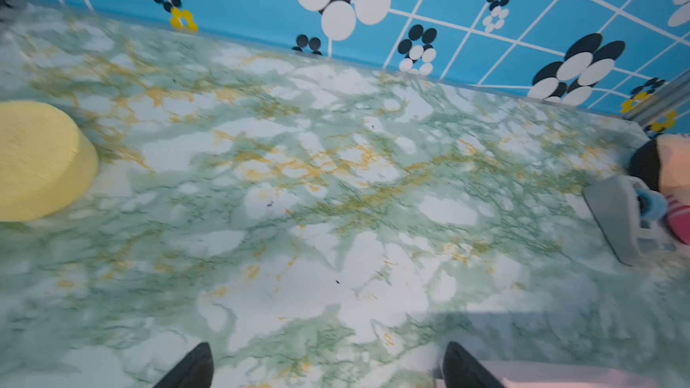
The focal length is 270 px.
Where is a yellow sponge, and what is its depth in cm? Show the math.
Position in the image: (13, 155)
Endpoints: (14, 101), (14, 220)
Apparent span = 220 - 101 = 119 px
Real span ≈ 10.1 cm
Depth = focal length · real span / apparent span = 270 · 10.1 / 119 = 22.9 cm
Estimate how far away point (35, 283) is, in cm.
21.4
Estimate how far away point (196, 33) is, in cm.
42.1
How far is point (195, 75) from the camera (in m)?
0.353
